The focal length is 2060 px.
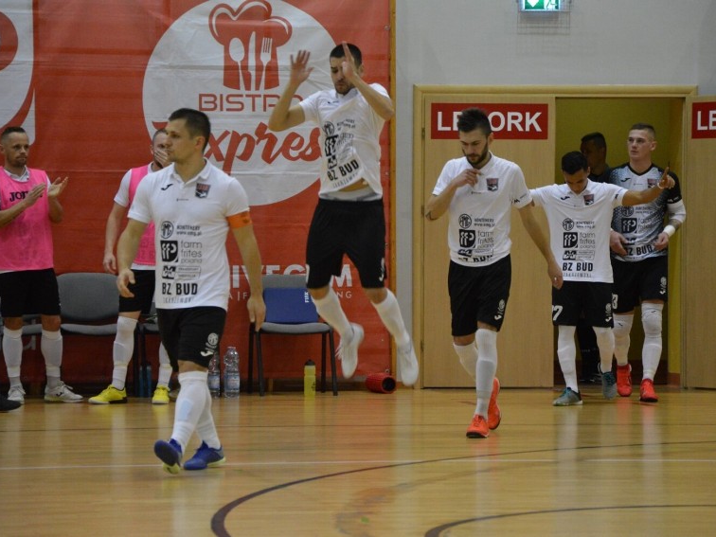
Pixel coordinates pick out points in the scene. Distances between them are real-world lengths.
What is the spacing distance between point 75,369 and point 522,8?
18.5ft

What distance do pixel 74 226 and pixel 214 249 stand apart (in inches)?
380

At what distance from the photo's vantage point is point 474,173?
41.1ft

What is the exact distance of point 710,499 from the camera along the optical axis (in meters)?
8.85

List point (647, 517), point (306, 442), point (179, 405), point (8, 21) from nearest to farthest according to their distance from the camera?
point (647, 517)
point (179, 405)
point (306, 442)
point (8, 21)

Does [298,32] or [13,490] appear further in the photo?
[298,32]

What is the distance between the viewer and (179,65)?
19.9 meters

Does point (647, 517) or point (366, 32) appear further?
point (366, 32)

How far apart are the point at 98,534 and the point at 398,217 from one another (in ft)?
43.1

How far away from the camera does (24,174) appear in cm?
1781

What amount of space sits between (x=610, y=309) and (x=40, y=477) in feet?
26.1

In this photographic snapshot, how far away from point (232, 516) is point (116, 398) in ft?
31.8

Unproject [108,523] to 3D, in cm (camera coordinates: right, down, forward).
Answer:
(-95, 97, 784)

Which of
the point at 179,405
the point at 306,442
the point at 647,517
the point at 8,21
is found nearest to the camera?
the point at 647,517

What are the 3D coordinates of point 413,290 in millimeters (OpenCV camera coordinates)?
(548, 216, 20404)

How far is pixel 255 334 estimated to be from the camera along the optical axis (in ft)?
65.1

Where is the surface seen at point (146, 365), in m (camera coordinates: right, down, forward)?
(-1.93, 0.88, 18.84)

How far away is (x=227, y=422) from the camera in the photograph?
1475cm

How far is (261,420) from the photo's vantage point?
15.1m

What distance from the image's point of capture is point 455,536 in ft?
24.2

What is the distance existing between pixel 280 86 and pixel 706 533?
13.0 metres

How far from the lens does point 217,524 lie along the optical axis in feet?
25.6

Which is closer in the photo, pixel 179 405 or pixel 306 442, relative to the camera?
pixel 179 405
